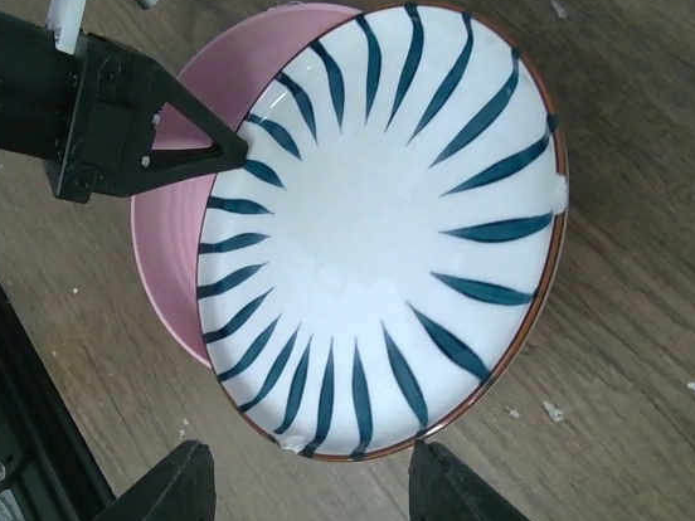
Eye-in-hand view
What move in the plane normal to the approach direction makes the tool tip face the pink plate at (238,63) head-on?
Left by 4.4 cm, up by 7.2 cm.

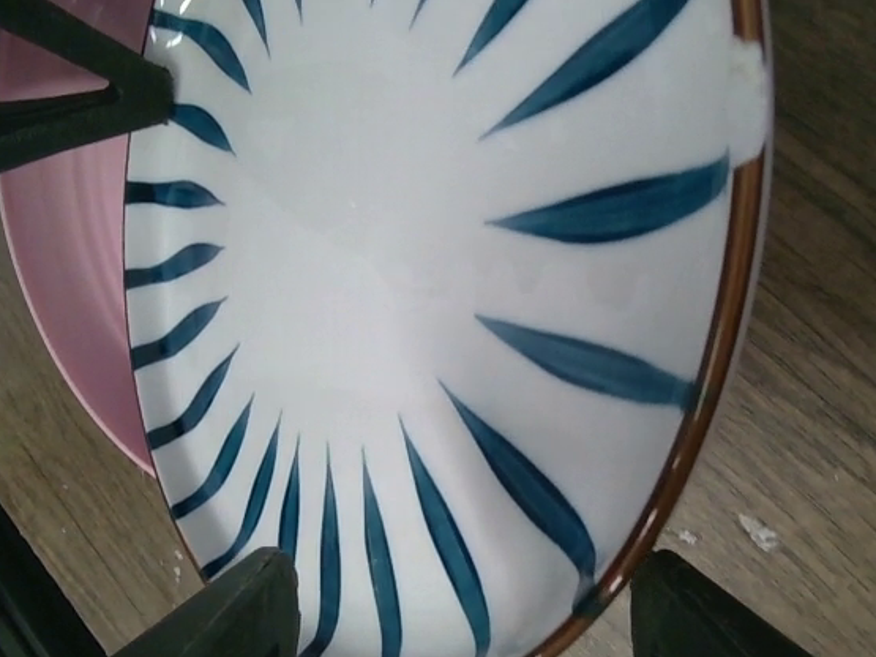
What move in the plane normal to the approach direction makes the tool tip face the pink plate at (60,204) head-on?
Left by 14.8 cm, up by 3.0 cm.

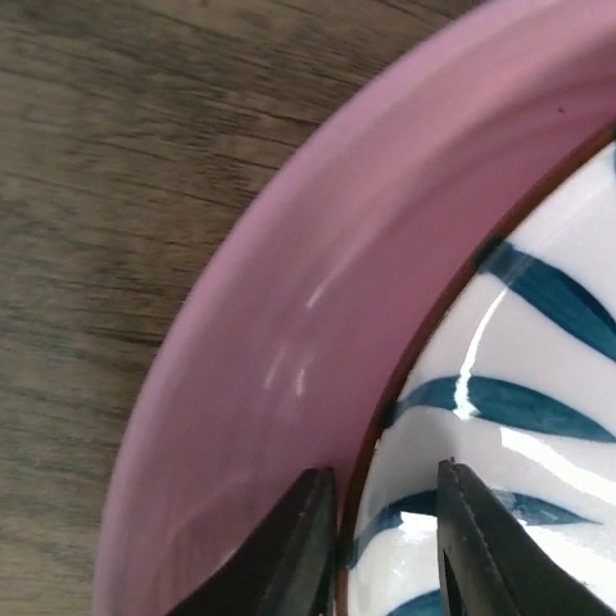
What move in the plane normal to the approach direction makes the tool tip face the plate at (602,372) head-on?
Right by 4.2 cm, up by 2.0 cm.

